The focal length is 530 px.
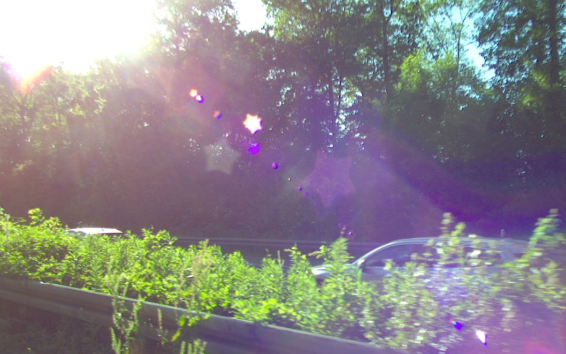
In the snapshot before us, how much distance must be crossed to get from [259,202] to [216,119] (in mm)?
7592

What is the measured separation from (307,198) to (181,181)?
1145 cm

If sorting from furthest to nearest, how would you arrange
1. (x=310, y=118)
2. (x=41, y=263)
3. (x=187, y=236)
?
1. (x=310, y=118)
2. (x=187, y=236)
3. (x=41, y=263)

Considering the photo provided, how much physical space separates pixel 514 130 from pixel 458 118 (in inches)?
129

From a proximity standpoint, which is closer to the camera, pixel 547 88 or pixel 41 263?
pixel 41 263

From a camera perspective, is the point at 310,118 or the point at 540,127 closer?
the point at 540,127

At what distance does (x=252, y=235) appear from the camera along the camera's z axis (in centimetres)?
2862

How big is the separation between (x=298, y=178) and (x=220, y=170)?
8141 mm

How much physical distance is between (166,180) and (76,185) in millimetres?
13316

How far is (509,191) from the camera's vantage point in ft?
62.1

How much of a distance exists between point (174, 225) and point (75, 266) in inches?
1116

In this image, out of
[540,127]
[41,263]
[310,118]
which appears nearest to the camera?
[41,263]

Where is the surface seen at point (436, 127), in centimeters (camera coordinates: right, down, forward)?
(593, -185, 2027)

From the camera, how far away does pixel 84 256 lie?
728 centimetres

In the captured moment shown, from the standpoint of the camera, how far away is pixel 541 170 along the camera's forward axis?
18208 millimetres

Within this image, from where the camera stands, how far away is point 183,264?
6.67 metres

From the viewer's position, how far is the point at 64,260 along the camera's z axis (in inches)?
292

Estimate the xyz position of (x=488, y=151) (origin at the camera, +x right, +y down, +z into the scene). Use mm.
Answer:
(7765, -935, 19673)

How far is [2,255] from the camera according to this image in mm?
7528

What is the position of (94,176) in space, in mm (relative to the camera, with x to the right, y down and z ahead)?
(-15343, 20, 45110)

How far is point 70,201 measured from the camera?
46343 mm

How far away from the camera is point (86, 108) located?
55388mm
